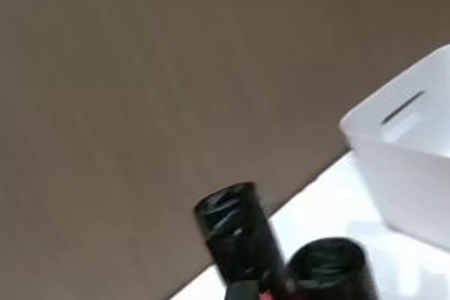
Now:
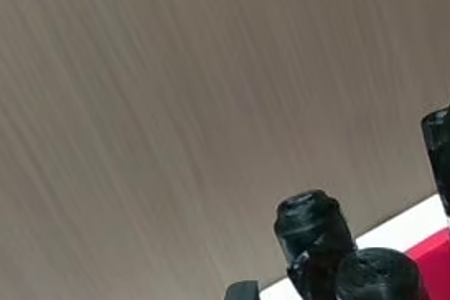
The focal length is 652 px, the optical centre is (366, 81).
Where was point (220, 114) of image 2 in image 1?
out of view
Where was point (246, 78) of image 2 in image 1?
out of view
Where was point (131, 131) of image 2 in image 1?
out of view
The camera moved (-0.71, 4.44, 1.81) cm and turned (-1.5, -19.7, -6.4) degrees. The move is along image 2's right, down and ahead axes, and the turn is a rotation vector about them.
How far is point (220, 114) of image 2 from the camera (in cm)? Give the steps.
Match in image 1: out of view, so can't triangulate
Estimated depth ≈ 55.4 cm
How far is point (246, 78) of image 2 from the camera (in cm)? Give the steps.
Match in image 1: out of view, so can't triangulate
Estimated depth ≈ 55.8 cm
